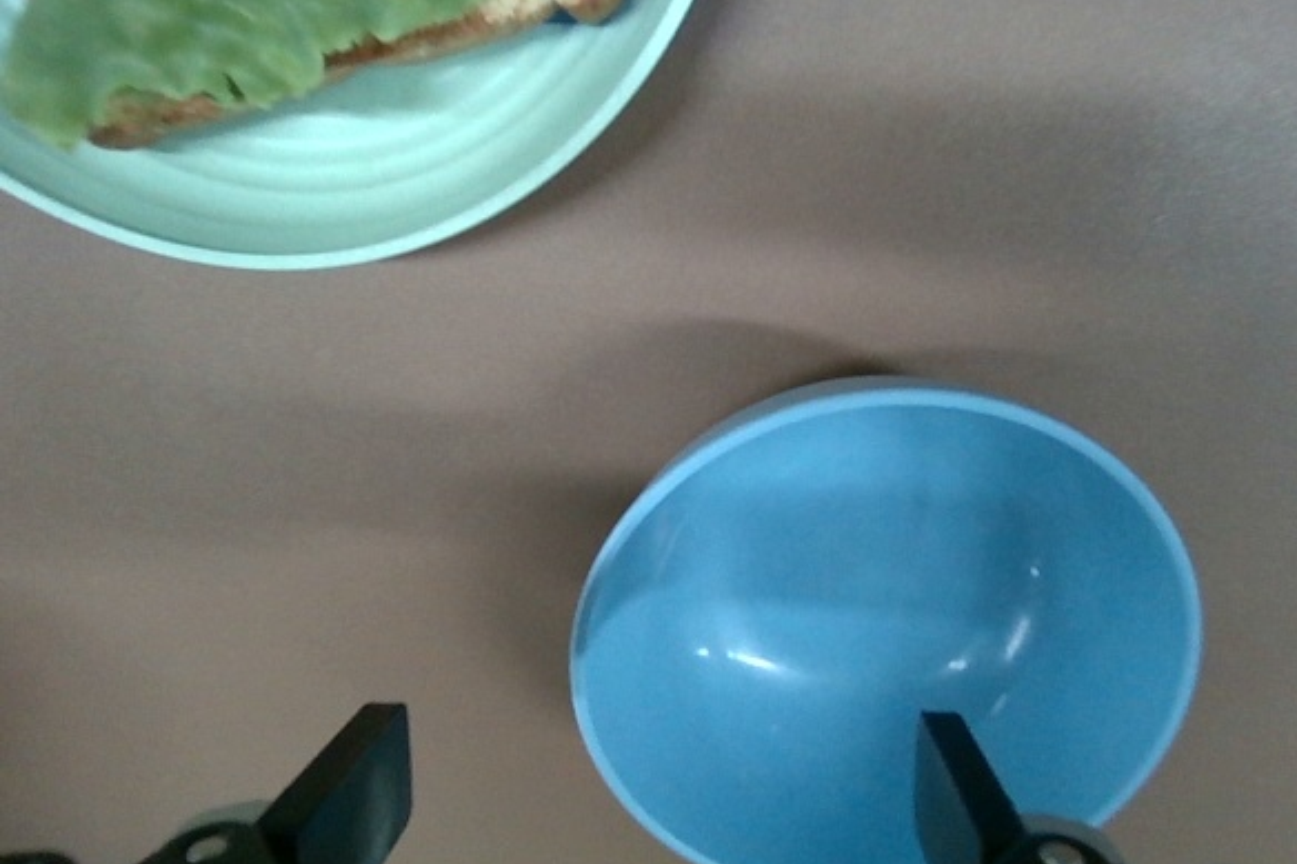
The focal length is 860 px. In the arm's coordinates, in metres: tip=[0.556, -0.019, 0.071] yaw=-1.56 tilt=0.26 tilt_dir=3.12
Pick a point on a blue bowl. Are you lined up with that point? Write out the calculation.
Blue bowl: pixel (871, 554)
Where the gripper would land: (679, 590)
Error right in the image ≈ 0.051 m
Error up in the image ≈ 0.003 m
Image right, in the arm's axes = (cos(yaw), sin(yaw)) = (cos(-1.56), sin(-1.56)) = (0.011, -1.000)
Image up, in the arm's axes = (-sin(yaw), cos(yaw)) = (1.000, 0.011)
Move = error right * image right + error up * image up = 0.051 * (0.011, -1.000) + 0.003 * (1.000, 0.011) = (0.004, -0.051) m
New position = tip + move = (0.556, -0.019) + (0.004, -0.051) = (0.560, -0.070) m
Distance to move = sqrt(0.004^2 + (-0.051)^2) = 0.051 m
Lined up (within 0.02 m)? 0.051 >= 0.02, so no
